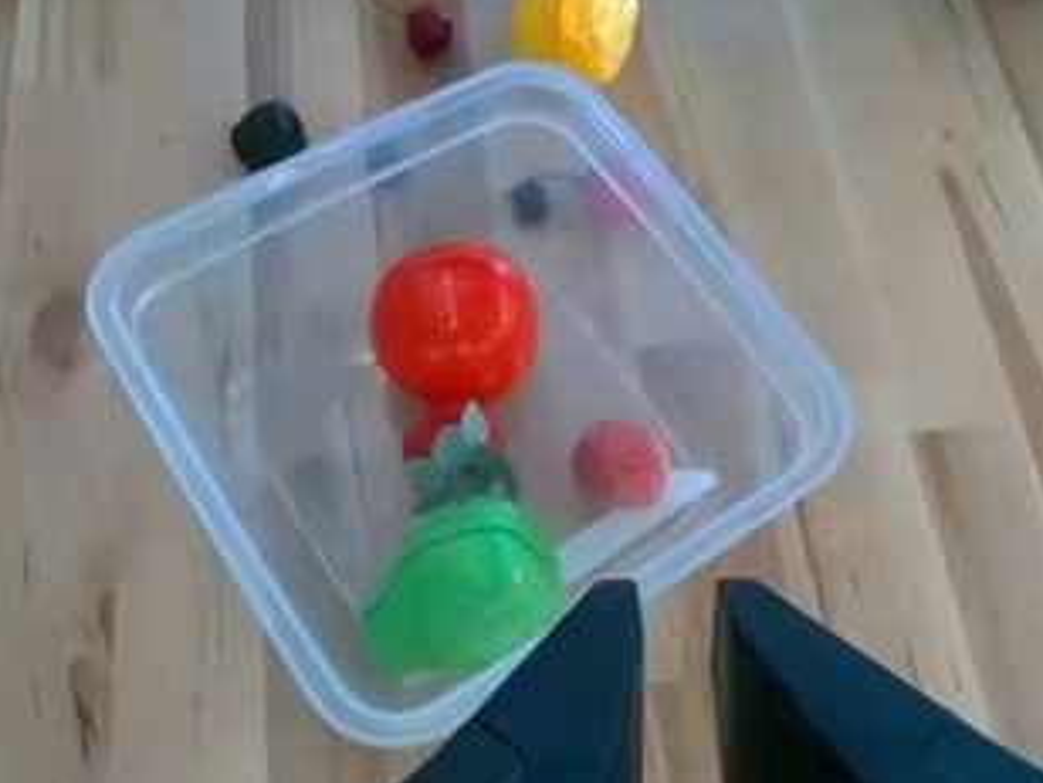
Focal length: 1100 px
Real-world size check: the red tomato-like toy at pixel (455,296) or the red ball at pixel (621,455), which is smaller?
the red ball
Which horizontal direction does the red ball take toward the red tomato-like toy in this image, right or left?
left
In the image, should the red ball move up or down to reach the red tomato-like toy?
up
